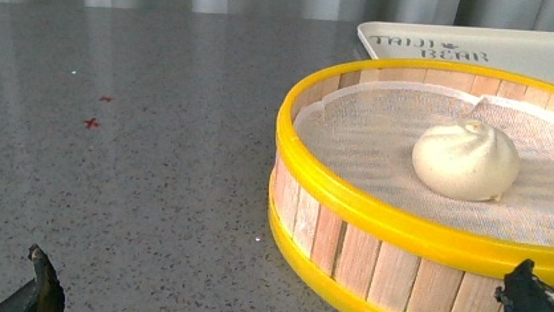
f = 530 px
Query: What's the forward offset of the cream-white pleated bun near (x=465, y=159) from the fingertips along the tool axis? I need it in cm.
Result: 18.0 cm
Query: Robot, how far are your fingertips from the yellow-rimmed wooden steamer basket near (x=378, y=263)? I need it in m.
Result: 0.148 m
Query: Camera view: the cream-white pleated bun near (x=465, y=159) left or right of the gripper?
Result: right
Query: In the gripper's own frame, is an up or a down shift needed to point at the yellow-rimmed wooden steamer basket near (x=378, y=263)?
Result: down
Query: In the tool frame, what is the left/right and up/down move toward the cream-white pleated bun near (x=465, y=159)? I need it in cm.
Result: 12.1 cm right, then 6.8 cm down
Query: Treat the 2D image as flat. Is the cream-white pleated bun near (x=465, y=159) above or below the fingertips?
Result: above
